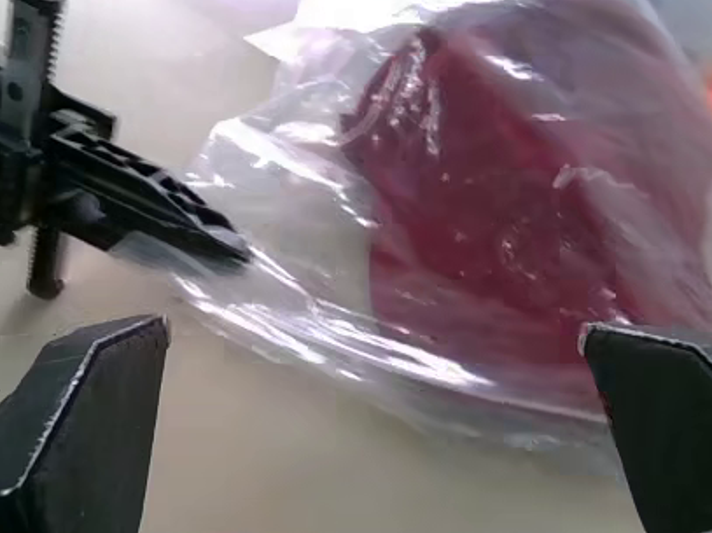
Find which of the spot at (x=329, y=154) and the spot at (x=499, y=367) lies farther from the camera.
The spot at (x=329, y=154)
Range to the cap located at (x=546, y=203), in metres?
Approx. 0.251 metres
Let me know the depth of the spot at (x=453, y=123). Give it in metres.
Approx. 0.271 metres
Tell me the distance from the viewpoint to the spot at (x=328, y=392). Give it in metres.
Approx. 0.255 metres
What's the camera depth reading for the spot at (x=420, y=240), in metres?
Approx. 0.272 metres
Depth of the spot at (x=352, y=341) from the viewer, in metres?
Approx. 0.259 metres
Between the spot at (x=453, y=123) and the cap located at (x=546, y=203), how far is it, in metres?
Approx. 0.049 metres
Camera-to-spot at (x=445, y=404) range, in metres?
Approx. 0.249 metres
